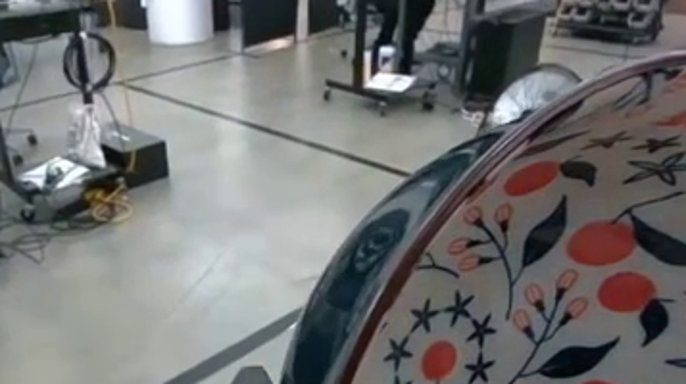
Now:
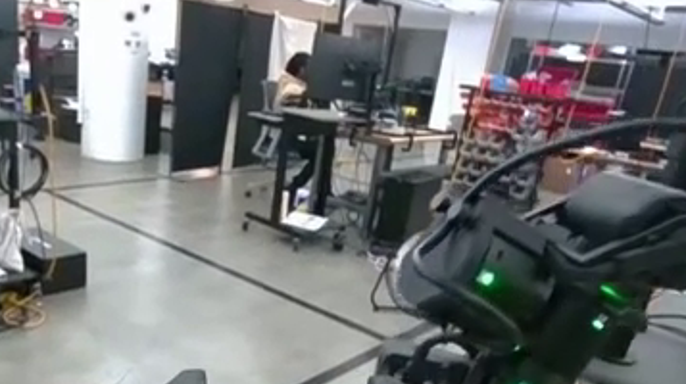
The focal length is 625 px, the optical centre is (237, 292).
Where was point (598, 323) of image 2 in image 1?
moved
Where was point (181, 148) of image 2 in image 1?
[252, 20]
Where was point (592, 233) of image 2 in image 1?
moved
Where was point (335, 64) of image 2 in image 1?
out of view
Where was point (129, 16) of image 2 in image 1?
out of view
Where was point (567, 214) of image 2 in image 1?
moved
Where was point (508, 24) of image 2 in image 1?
out of view
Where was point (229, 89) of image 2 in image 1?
out of view
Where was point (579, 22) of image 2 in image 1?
out of view
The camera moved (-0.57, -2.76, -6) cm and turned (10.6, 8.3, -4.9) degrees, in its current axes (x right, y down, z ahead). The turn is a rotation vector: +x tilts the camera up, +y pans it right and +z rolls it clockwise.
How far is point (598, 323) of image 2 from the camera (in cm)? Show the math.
Match in image 1: it moved, so can't triangulate
Depth: about 35.7 cm
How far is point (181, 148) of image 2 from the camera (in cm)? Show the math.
Match in image 1: (252, 20)
Lens distortion: small
With the camera's turn undone = (252, 20) rotated by (-10.6, -8.3, 4.9) degrees = (180, 146)
Parallax in y = 146 - 148 = -2 px, too small to triangulate
Depth: about 542.7 cm
